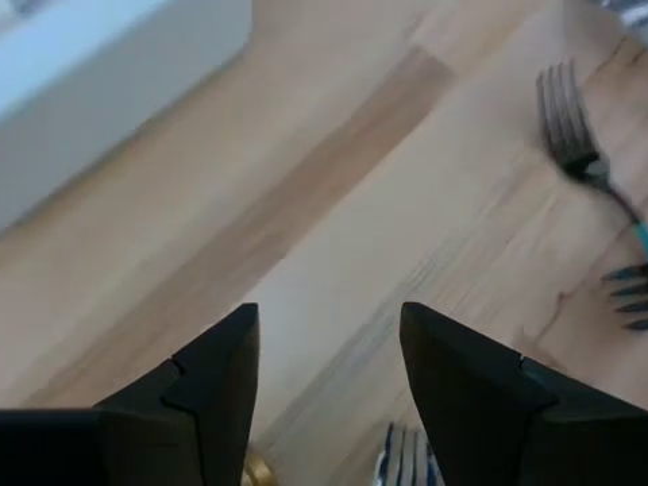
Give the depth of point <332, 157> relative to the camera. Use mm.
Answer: The depth is 205 mm.
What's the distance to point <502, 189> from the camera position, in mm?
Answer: It's 203 mm away.
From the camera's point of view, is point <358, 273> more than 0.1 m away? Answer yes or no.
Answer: yes
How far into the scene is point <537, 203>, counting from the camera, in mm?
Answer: 202 mm.
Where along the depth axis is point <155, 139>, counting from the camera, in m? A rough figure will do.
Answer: Looks like 0.20 m.
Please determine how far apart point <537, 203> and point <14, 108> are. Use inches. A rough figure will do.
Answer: I get 8 in.
